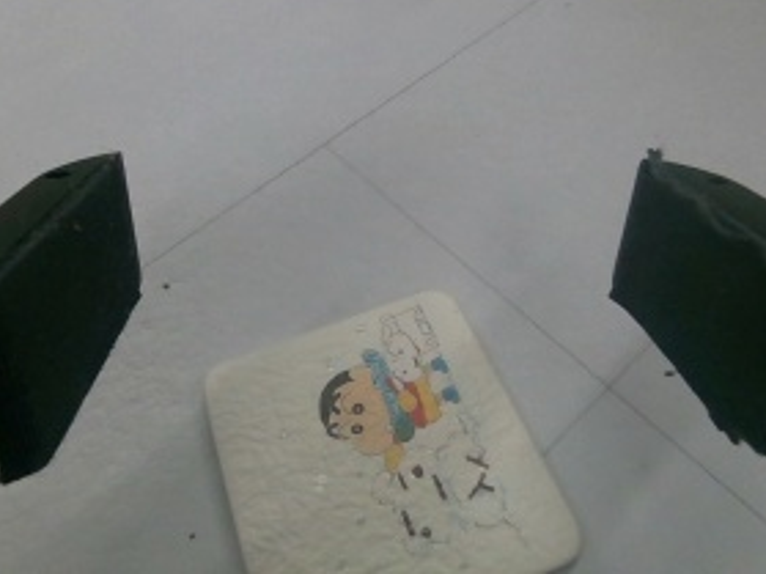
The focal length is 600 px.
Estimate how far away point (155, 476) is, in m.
0.122
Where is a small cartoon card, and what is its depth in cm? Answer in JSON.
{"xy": [388, 479], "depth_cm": 11.4}
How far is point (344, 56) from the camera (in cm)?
18.6
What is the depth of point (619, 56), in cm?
17.6
